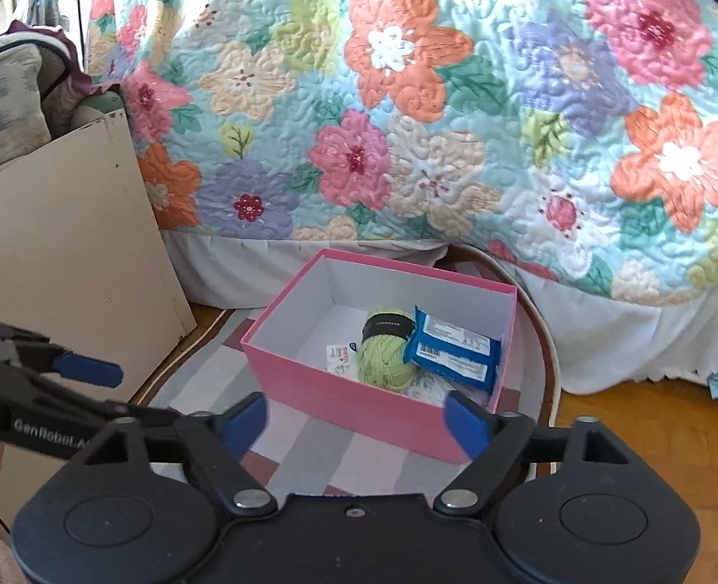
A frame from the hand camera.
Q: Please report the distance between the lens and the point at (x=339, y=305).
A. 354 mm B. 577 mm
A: B
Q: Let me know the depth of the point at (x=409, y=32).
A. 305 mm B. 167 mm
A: A
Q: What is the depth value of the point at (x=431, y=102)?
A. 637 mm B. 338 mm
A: B
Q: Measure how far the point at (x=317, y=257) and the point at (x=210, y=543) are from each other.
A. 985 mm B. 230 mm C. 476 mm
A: C
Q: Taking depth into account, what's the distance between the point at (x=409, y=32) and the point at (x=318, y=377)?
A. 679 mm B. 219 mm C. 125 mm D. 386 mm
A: D
